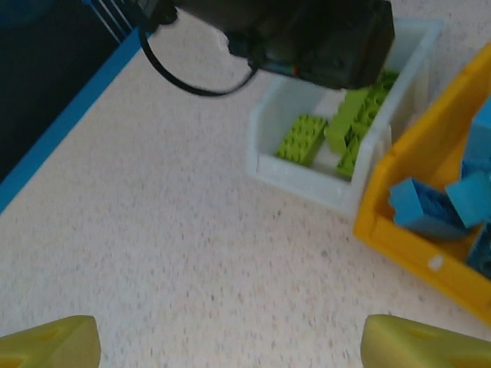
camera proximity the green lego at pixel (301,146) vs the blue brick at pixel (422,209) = blue brick
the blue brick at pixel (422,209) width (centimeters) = 3.5
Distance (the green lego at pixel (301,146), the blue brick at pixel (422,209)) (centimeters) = 14.4
